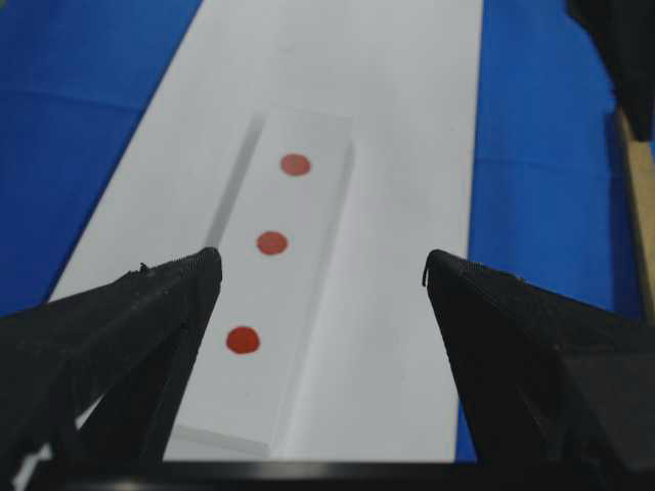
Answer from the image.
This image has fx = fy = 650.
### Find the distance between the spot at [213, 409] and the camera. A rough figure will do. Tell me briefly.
It's about 301 mm away.

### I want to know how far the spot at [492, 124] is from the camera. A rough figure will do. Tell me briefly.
Estimated at 466 mm.

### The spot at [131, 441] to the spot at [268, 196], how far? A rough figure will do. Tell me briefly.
Straight line: 267 mm.

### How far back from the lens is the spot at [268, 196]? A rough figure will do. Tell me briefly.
Somewhere near 384 mm.

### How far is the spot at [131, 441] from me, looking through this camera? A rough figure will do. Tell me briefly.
The depth is 125 mm.

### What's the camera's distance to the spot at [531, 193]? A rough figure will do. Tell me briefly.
Its depth is about 426 mm.

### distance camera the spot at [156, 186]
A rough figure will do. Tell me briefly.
The spot at [156, 186] sits about 411 mm away.

